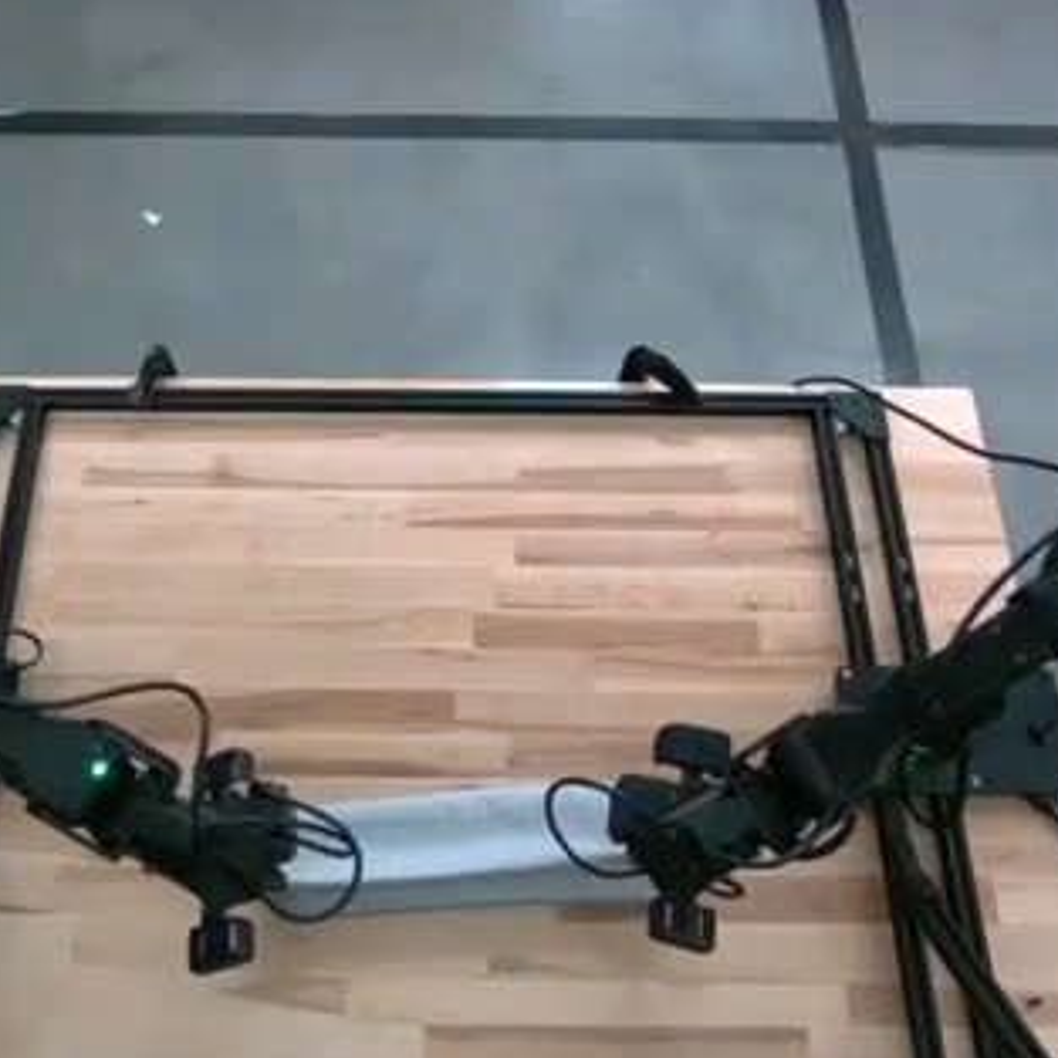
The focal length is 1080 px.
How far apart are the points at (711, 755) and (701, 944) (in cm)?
16.2
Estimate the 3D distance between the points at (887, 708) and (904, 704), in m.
0.01
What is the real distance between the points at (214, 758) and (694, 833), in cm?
40.3
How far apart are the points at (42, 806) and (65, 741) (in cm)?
4.6
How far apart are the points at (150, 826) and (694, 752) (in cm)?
46.4
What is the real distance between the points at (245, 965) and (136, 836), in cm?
14.3
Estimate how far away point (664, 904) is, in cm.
85.7
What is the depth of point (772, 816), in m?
0.77
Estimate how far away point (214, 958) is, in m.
0.81
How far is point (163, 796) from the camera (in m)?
0.77
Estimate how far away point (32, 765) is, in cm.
72.9
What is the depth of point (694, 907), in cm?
86.2
